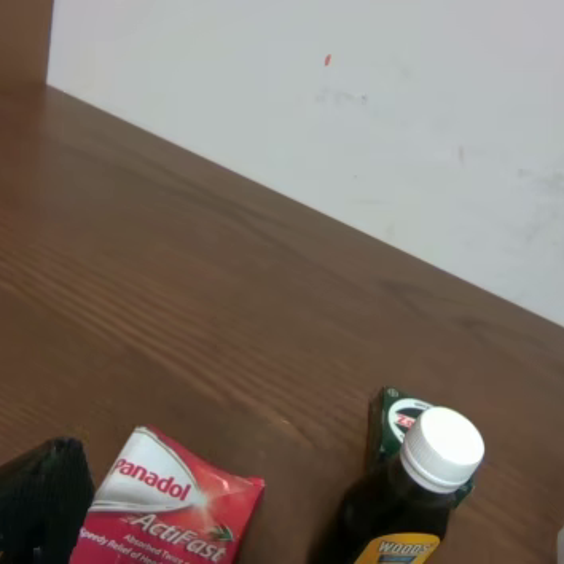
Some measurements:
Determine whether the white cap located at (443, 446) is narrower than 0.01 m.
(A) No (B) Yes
(A)
